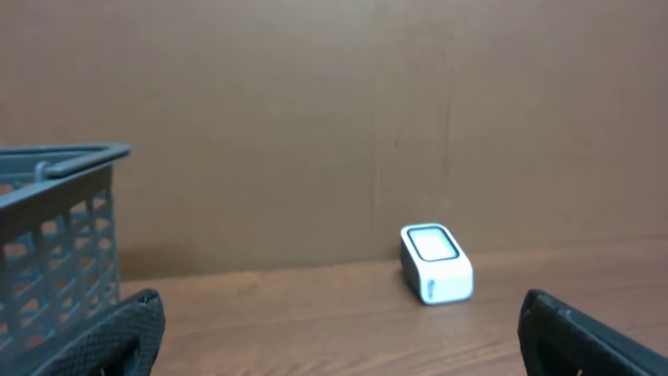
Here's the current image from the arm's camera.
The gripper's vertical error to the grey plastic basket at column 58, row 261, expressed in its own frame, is 9.3 cm down.
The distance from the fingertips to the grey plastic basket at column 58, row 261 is 27.2 cm.
